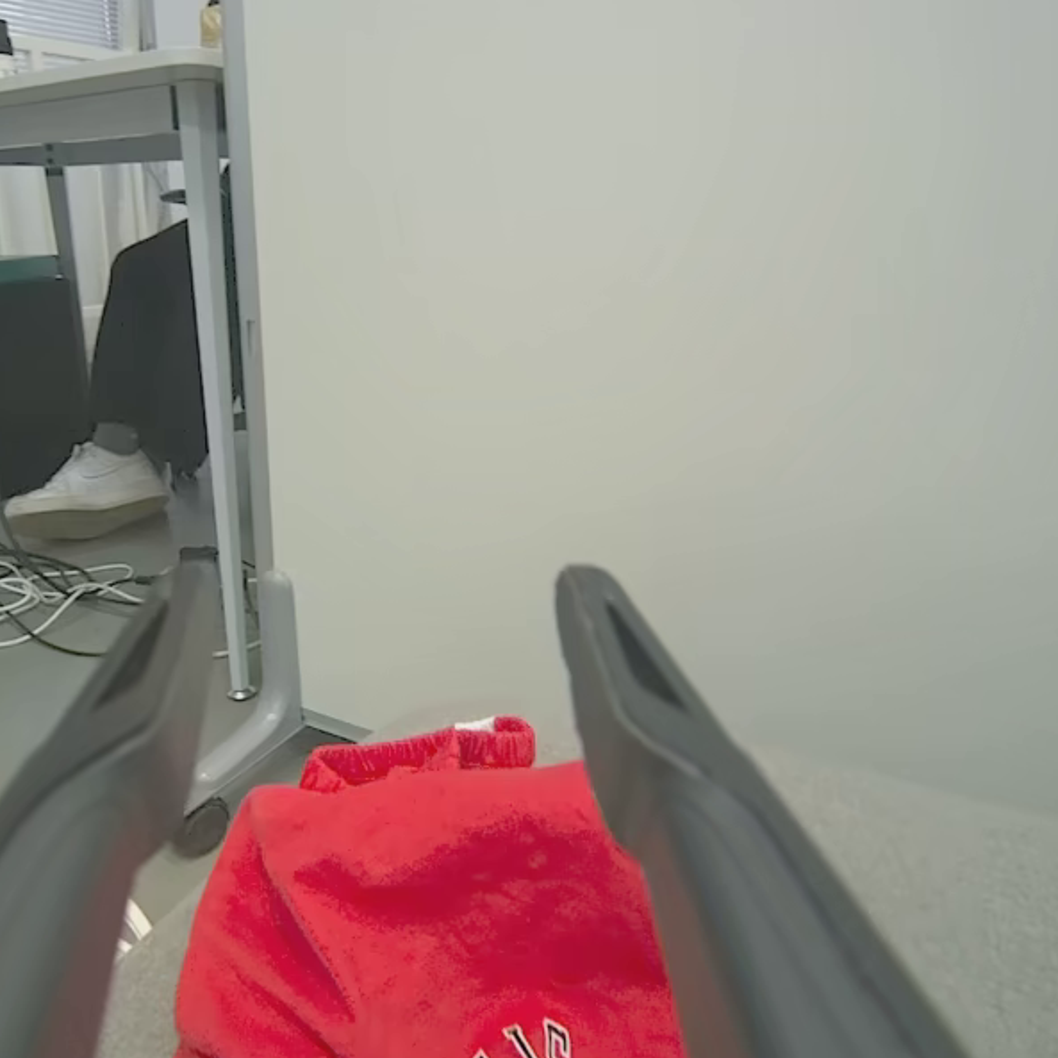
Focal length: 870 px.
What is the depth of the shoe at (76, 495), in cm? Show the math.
Actual size ~ 26.6 cm
Endpoints: (8, 524), (150, 465)
Size in the image = sqrt((150 - 8)**2 + (524 - 465)**2) = 154 px
Depth = focal length * actual size / size in the image = 870 * 26.6 / 154 = 150.3 cm
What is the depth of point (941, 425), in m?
0.587
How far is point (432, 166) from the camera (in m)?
0.715
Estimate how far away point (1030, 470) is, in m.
0.569
